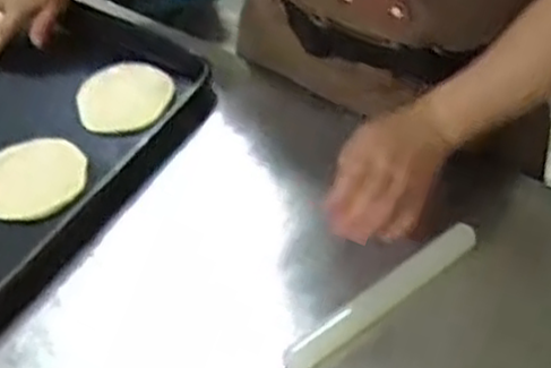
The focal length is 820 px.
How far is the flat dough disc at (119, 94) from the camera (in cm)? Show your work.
Endpoints: (75, 98), (174, 98)
True span ≈ 10.7 cm
Span in the image = 174 − 75 = 99 px
Depth = focal length × true span ÷ span in the image = 820 × 10.7 ÷ 99 = 88.6 cm
